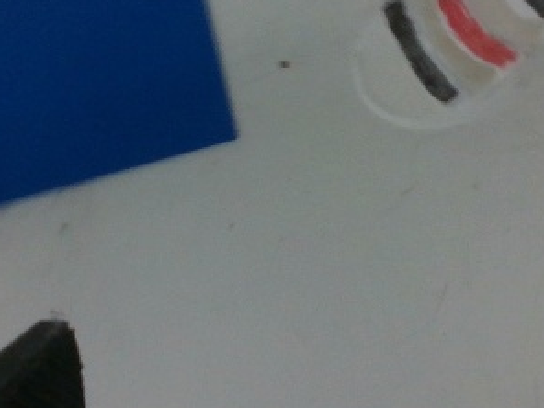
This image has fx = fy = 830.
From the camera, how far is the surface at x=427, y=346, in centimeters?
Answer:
31.1 cm.
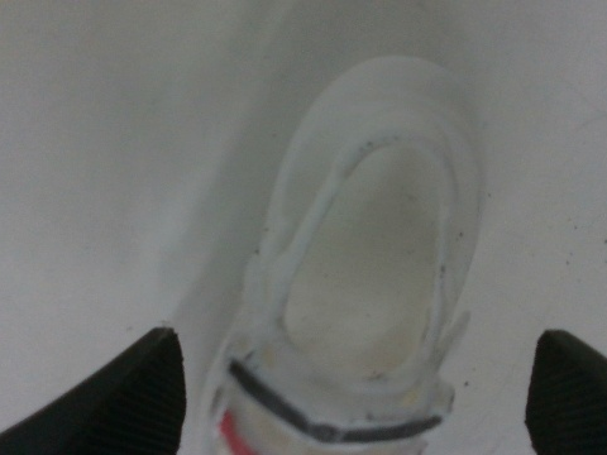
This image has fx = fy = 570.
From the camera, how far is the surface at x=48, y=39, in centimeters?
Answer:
14.7 cm.
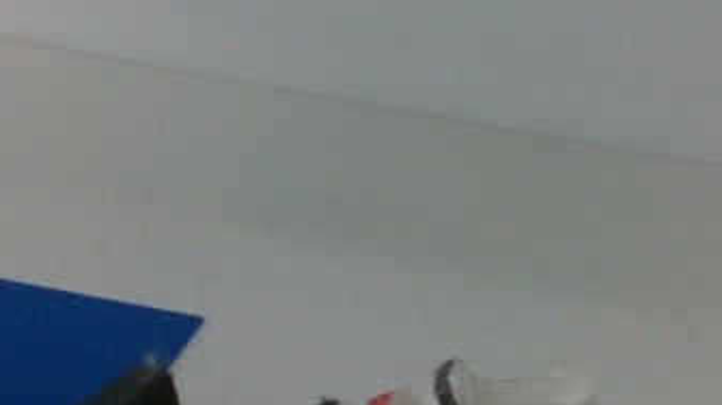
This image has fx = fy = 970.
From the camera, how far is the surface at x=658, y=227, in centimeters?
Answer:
54.6 cm.
